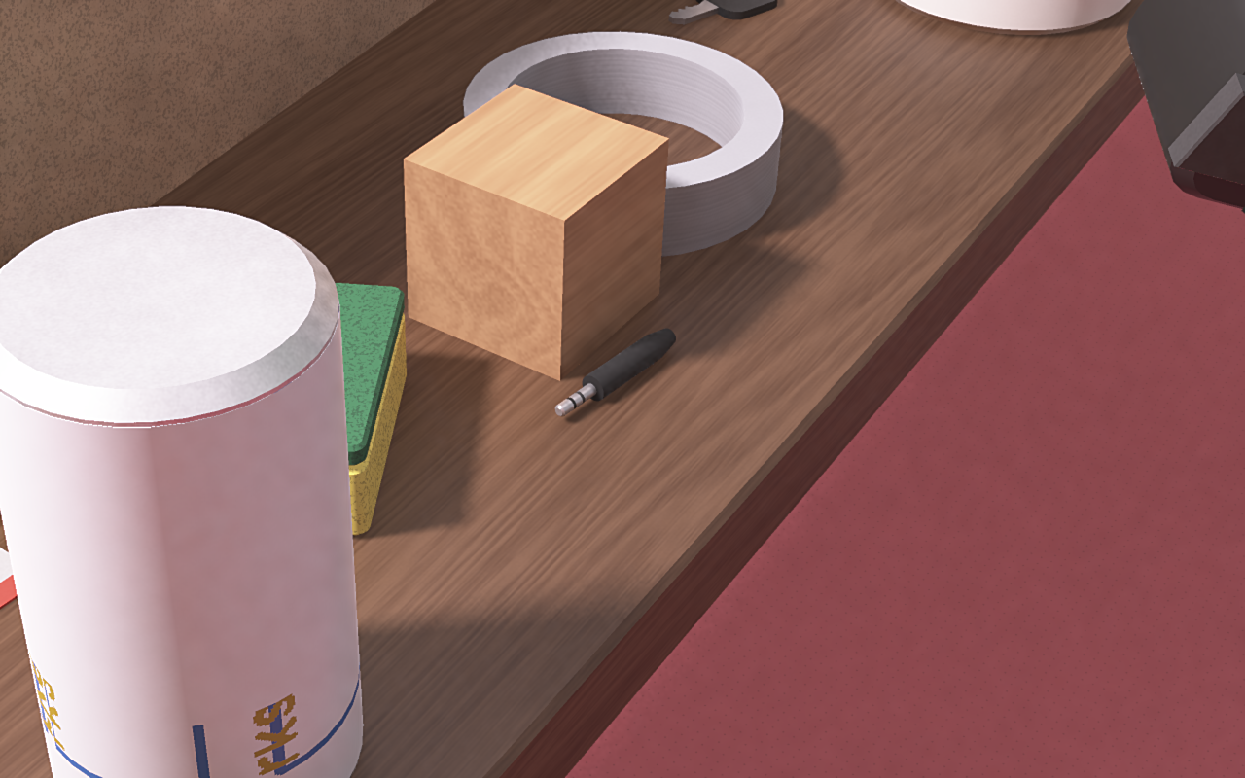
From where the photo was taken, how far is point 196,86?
0.608 metres

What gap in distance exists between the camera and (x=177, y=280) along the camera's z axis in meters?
0.361

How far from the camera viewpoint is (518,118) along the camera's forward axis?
0.554 meters

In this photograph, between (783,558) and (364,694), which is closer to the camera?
(364,694)

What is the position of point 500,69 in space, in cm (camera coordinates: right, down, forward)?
(-3.9, -10.2, 63.4)

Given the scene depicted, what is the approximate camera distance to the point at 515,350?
21.55 inches

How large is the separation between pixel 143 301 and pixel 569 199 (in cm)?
18.3

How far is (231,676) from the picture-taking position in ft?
1.229

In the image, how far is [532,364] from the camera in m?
0.547

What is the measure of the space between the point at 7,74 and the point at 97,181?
5.6 centimetres

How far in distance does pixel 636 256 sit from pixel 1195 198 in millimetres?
1786

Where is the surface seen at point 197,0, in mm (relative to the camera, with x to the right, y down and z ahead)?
(-128, -117, 595)

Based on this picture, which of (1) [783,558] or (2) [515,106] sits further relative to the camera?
(1) [783,558]

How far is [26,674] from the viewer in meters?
0.448

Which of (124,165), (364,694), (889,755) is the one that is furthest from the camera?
(889,755)

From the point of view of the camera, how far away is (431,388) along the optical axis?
539 millimetres

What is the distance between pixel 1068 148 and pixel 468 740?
1.117 feet
